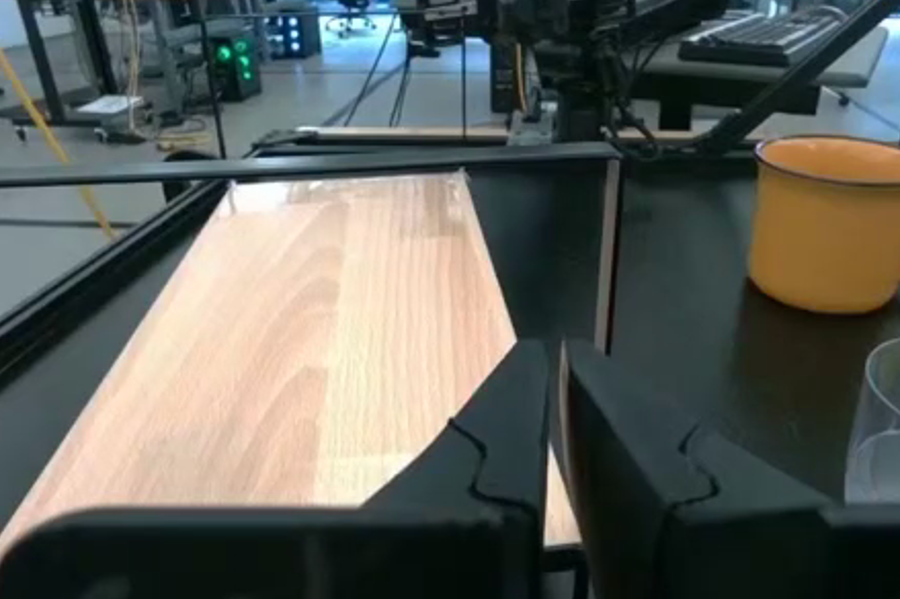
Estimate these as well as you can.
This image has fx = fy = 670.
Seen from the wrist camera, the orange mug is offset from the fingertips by 199 mm to the right.
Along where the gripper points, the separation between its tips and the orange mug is 290 mm.
